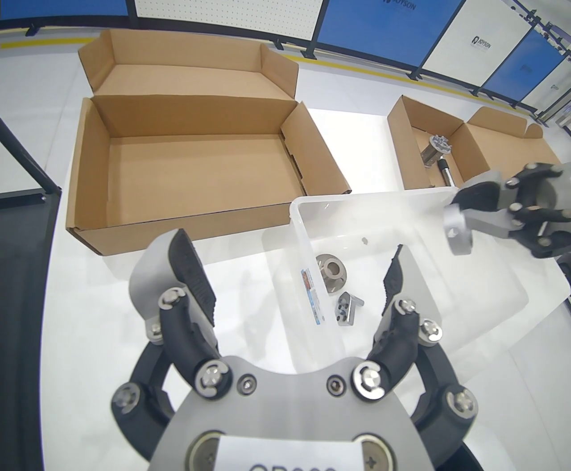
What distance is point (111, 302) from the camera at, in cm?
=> 23.2 centimetres
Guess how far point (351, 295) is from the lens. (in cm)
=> 29.2 centimetres
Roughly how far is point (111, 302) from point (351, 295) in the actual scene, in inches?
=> 11.6 inches
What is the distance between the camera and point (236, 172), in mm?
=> 356 millimetres
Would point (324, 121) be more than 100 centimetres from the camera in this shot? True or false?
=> false
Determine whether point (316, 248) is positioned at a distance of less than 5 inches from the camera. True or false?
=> false
